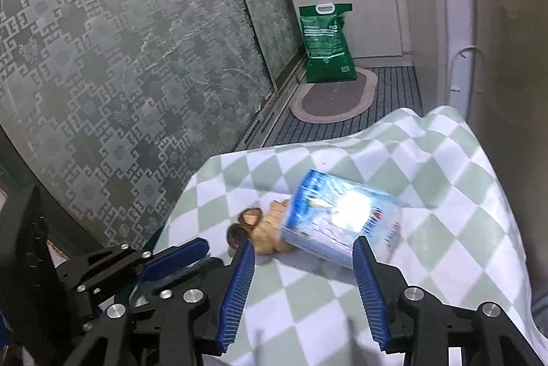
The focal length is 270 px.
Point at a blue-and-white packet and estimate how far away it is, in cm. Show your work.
Location: (339, 222)
Edge pixels: (290, 202), (394, 240)
Span in the image = sqrt((394 - 290)**2 + (240 - 202)**2) = 111 px
Physical span ~ 7.4 cm
Distance from the camera = focal length * physical span / span in the image = 270 * 7.4 / 111 = 18.0 cm
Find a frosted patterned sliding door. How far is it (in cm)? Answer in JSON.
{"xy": [98, 53], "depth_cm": 37.8}
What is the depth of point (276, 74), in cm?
116.4
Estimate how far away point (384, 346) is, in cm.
6.2
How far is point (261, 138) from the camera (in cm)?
100.5
